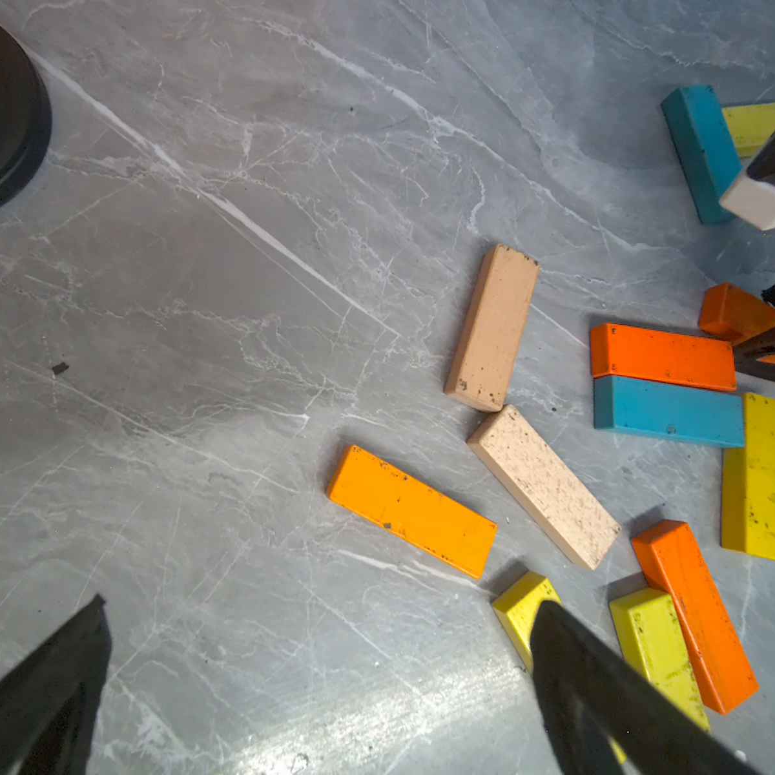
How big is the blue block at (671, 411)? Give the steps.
Real size ≈ 9.0 cm
Edges: (595, 400), (743, 423)
Size in the image = √((743 − 595)² + (423 − 400)²) = 150 px
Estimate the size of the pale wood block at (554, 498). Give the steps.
Real size ≈ 9.2 cm
Edges: (485, 420), (605, 554)
Size in the image = √((605 − 485)² + (554 − 420)²) = 180 px
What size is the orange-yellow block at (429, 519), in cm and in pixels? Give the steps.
Real size ≈ 8.7 cm
Edges: (337, 469), (489, 552)
Size in the image = √((489 − 337)² + (552 − 469)²) = 173 px
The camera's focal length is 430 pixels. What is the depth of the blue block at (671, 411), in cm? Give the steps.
Depth = focal length × real size ÷ size in the image = 430 × 9.0 ÷ 150 = 25.8 cm
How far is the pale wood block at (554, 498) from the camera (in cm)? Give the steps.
Depth = focal length × real size ÷ size in the image = 430 × 9.2 ÷ 180 = 22.0 cm
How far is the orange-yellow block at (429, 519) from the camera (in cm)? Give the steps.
Depth = focal length × real size ÷ size in the image = 430 × 8.7 ÷ 173 = 21.6 cm
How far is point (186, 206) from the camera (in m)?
0.237
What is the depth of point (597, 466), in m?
0.253
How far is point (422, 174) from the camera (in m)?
0.266
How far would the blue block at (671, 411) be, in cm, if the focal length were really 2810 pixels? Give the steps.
Depth = focal length × real size ÷ size in the image = 2810 × 9.0 ÷ 150 = 168.6 cm
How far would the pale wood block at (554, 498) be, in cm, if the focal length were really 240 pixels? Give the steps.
Depth = focal length × real size ÷ size in the image = 240 × 9.2 ÷ 180 = 12.3 cm
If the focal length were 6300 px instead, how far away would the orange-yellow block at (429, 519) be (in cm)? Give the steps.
Depth = focal length × real size ÷ size in the image = 6300 × 8.7 ÷ 173 = 316.8 cm
